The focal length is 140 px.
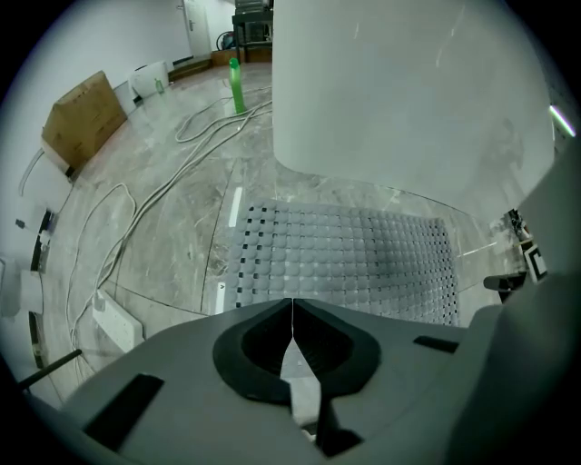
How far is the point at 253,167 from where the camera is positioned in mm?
341

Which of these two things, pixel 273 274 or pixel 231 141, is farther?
pixel 231 141

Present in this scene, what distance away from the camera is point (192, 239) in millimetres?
258

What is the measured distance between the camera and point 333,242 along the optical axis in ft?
0.909

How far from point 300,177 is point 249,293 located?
0.959 ft

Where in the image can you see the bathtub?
[408,91]

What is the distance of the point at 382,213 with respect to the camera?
0.319 metres

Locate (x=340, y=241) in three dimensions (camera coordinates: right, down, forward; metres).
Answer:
(0.105, 0.020, 0.281)

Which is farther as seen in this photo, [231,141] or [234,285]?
[231,141]

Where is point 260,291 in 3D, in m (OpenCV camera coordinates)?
(-0.055, 0.109, 0.232)

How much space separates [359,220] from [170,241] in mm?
443

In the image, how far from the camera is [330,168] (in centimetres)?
32.8

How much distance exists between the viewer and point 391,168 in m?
0.297

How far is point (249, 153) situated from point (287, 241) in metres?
0.286

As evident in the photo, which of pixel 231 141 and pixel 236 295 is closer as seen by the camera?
pixel 236 295

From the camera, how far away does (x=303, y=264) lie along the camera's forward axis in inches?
10.10

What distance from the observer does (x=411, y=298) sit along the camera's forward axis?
0.800 ft

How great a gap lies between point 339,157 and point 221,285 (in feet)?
1.245
